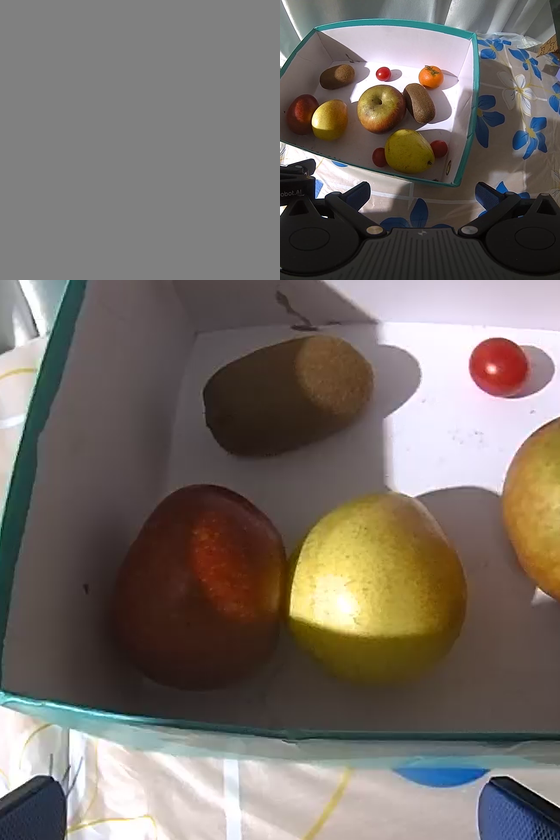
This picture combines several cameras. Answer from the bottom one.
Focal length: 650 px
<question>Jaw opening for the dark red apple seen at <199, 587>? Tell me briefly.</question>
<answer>It measures about 5.4 cm.</answer>
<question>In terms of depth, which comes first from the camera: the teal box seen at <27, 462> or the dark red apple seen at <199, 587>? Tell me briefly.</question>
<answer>The teal box.</answer>
